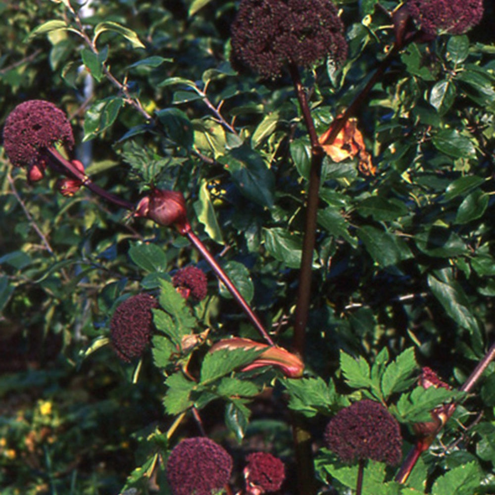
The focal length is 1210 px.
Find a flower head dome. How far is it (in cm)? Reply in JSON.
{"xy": [365, 433], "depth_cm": 138.1}
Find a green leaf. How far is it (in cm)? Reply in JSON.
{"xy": [208, 214], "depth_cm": 169.5}
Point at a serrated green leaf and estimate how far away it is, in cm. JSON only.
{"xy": [225, 362], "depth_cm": 149.1}
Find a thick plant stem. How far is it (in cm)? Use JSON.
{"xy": [314, 191], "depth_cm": 158.5}
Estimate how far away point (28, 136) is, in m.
1.529
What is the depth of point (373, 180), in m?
1.917
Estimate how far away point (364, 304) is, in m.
2.107
